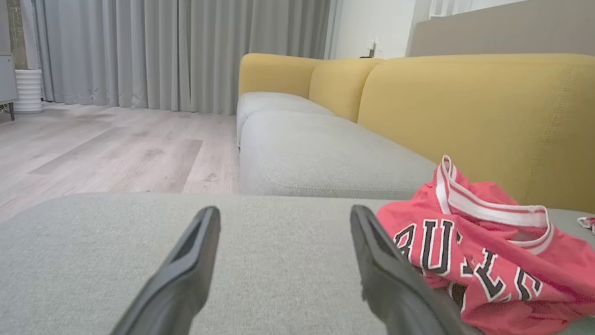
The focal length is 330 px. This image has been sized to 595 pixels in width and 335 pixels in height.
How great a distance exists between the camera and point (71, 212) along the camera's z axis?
1.359ft

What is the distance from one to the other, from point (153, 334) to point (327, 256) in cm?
30.0

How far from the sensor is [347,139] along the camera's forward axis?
1076 mm

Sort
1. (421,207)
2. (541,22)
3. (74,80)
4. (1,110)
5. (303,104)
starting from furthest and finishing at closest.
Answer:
(74,80) → (1,110) → (303,104) → (541,22) → (421,207)

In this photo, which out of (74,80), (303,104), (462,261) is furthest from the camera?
(74,80)

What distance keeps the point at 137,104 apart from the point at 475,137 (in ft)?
11.887

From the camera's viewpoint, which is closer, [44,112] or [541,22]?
[541,22]

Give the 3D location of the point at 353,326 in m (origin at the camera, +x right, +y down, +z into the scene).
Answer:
(0.046, 0.130, 0.258)

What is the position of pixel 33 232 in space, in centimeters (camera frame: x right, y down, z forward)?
(-30.8, 7.5, 35.8)

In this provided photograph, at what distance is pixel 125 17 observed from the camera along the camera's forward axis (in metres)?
3.399

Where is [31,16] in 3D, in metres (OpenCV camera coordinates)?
(-2.682, -1.531, 3.200)

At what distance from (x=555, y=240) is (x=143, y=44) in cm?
396.6

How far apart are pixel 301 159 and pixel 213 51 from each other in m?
3.236

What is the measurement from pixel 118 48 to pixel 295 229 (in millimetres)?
3840

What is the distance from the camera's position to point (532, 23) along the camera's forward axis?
1160 millimetres

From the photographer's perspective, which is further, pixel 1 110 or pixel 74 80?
pixel 74 80

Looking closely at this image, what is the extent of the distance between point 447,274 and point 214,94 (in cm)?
378.1

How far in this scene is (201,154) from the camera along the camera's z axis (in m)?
2.104

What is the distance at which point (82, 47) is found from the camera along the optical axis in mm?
3403

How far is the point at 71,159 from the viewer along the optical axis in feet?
5.778

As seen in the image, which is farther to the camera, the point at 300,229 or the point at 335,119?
the point at 335,119

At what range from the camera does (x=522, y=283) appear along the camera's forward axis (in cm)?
26.4

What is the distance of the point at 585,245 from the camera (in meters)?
0.326
